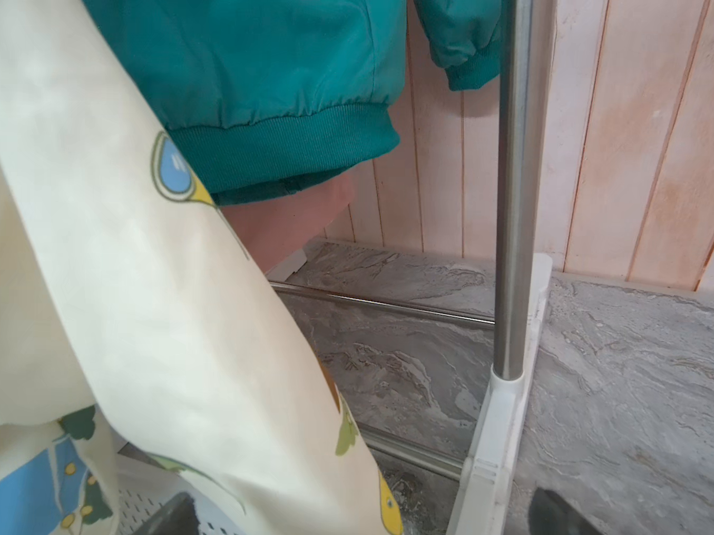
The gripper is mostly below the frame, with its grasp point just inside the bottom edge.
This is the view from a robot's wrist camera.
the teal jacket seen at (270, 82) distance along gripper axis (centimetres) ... 23.2
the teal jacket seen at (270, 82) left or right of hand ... left
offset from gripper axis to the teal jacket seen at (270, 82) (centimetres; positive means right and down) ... -7.2, -11.2
